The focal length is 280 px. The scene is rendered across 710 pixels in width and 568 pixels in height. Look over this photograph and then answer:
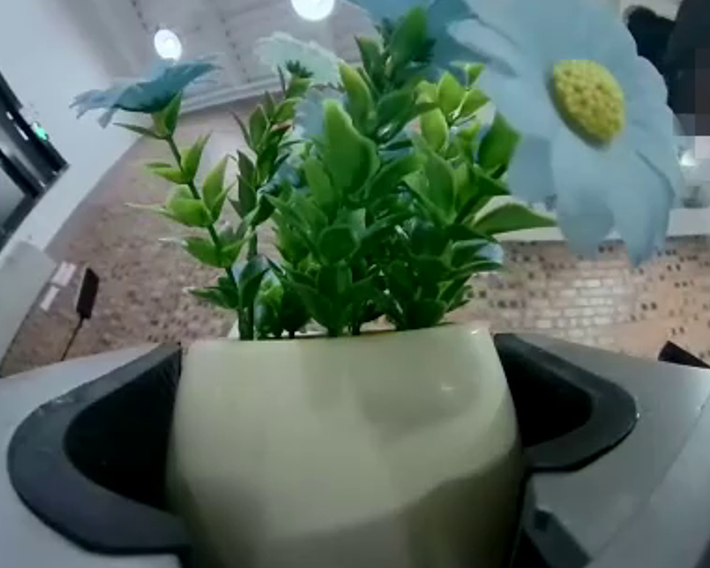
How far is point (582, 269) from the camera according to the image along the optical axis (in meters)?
1.56

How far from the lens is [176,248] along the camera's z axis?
229.0cm

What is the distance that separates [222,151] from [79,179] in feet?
8.84

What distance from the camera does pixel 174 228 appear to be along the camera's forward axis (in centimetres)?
243.6

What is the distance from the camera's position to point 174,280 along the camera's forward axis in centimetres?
212.1

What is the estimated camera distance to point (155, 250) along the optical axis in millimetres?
2333

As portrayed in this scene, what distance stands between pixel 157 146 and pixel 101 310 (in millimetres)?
2961

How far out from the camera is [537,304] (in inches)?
60.63

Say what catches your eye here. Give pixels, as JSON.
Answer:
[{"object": "flower pot", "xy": [341, 488]}]

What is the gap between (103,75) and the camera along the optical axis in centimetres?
279.7

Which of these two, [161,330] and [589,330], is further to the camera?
[161,330]

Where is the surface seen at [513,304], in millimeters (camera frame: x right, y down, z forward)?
(912, 152, 1580)

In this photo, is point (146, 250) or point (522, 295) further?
point (146, 250)

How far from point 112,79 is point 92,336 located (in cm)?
439.3

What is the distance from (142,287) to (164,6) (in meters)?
4.86

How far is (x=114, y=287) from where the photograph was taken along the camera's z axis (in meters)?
2.19

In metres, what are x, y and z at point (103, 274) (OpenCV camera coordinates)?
(-2.507, 0.059, 2.301)
